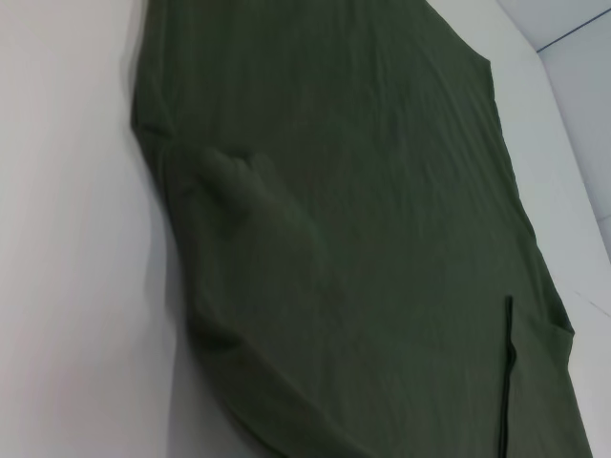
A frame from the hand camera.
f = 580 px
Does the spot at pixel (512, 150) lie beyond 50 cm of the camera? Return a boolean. true
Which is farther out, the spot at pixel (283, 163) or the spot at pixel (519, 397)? the spot at pixel (519, 397)
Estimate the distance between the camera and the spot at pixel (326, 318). approx. 32.9 cm
